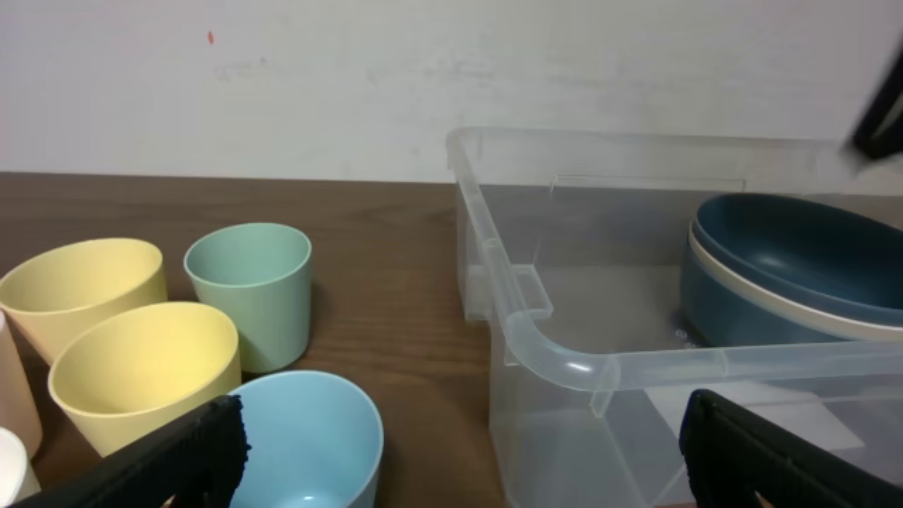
claw tip to the dark blue bowl @ (807,249) distance (inches) ... 16.8
the cup @ (249,260) offset left or right (inches) ... 5.7 to the left
tool tip to the cup @ (249,260) along axis (inches) ... 8.6
